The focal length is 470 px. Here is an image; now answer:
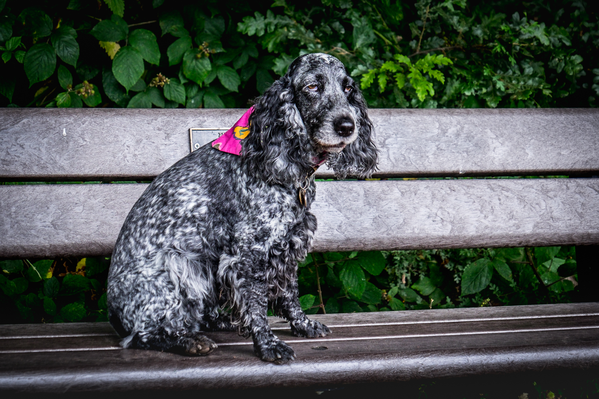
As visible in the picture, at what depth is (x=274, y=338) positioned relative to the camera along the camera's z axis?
71.3 inches

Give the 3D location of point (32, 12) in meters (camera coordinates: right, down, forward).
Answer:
(-1.54, -1.08, 2.70)

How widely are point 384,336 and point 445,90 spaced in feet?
6.33

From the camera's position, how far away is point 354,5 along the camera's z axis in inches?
129

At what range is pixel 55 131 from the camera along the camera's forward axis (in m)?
2.51

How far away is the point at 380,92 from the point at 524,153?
99 cm

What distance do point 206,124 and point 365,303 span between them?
64.5 inches

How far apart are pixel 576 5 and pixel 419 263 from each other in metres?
2.09

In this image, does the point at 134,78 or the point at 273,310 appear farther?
the point at 134,78

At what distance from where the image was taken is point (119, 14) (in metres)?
2.75

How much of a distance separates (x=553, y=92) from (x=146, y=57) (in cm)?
275

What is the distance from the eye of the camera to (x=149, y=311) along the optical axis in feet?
6.26

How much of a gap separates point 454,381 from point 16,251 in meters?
2.39

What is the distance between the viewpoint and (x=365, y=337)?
194cm

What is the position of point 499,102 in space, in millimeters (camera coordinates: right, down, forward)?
(1414, -685, 3307)

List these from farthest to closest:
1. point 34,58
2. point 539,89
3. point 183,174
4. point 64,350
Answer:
point 539,89 > point 34,58 > point 183,174 > point 64,350

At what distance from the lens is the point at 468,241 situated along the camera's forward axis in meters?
2.74

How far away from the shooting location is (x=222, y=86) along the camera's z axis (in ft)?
10.2

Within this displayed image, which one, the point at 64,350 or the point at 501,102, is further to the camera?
the point at 501,102

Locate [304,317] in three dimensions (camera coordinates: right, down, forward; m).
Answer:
(0.02, 0.54, 2.12)

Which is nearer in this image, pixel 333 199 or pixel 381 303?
pixel 333 199

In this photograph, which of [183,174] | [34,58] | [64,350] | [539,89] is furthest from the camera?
[539,89]

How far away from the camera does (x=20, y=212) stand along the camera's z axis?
243 cm
